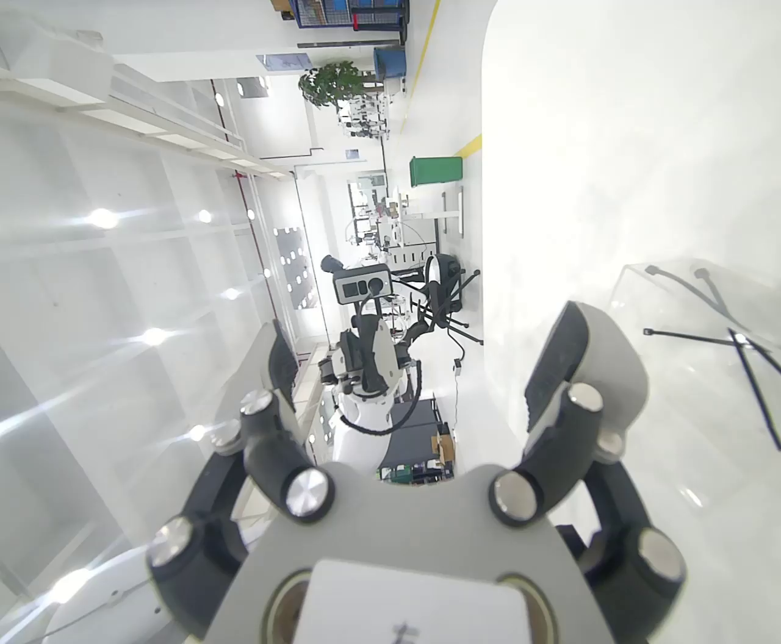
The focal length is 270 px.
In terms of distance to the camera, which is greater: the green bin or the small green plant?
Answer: the small green plant
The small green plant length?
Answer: around 1.04 m
